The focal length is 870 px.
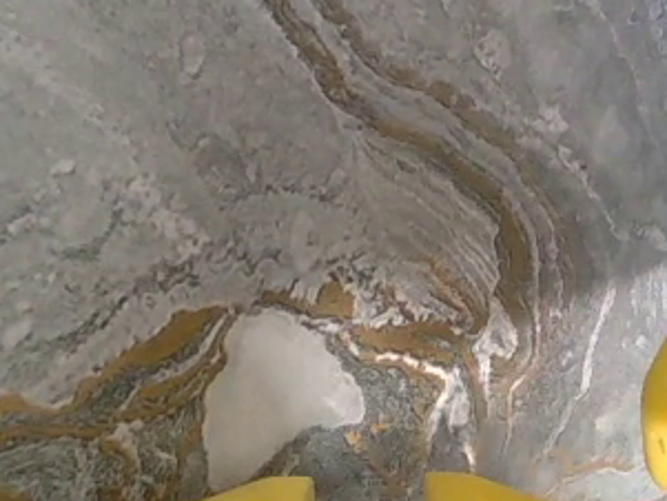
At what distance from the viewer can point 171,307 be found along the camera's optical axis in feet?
0.29

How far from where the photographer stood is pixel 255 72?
92 mm

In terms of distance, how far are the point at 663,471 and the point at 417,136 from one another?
4.8cm

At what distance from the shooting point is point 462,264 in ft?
0.37

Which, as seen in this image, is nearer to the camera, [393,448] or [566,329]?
[393,448]

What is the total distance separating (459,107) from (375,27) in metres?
0.02

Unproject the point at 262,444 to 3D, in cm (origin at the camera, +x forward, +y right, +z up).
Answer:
(9.6, -0.8, -2.1)

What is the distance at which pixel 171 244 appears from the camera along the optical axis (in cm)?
8.8

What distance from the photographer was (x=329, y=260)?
100 millimetres

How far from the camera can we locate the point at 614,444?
138 millimetres

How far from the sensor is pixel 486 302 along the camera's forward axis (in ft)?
0.39

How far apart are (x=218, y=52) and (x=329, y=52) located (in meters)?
0.01

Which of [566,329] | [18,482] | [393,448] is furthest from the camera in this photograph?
[566,329]

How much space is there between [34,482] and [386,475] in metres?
0.04

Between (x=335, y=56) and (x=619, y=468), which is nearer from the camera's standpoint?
(x=335, y=56)

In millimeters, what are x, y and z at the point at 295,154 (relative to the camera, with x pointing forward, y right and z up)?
(96, -4, 11)

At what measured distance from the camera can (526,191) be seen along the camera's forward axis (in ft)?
0.40

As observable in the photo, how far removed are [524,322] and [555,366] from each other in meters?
0.01

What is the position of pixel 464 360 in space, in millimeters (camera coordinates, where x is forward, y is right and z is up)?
(115, 17, -14)

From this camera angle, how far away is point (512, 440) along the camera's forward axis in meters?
0.12

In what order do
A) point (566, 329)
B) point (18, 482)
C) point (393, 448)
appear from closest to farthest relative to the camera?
point (18, 482), point (393, 448), point (566, 329)

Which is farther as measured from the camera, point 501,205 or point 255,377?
point 501,205
